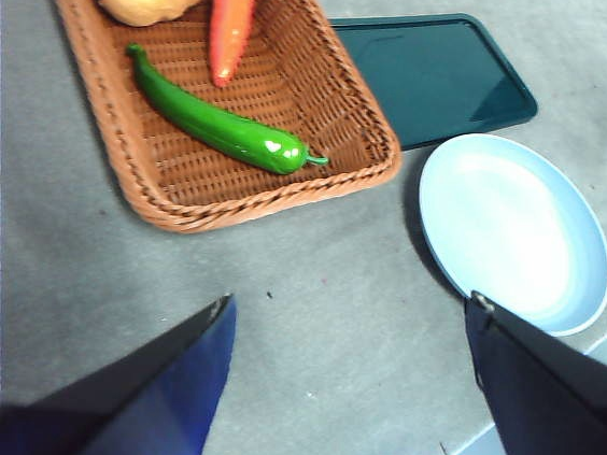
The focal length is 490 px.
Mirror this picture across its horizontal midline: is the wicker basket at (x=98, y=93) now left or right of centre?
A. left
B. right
A.
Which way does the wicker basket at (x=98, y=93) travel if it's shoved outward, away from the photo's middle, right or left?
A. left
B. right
A.
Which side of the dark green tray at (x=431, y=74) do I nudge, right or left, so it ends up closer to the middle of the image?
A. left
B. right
B.
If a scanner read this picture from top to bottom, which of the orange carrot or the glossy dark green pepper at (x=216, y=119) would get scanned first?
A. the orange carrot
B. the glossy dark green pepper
A.
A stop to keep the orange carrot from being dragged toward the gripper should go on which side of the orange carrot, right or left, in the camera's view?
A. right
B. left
A.
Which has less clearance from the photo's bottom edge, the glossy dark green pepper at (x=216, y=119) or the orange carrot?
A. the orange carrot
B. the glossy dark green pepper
B.
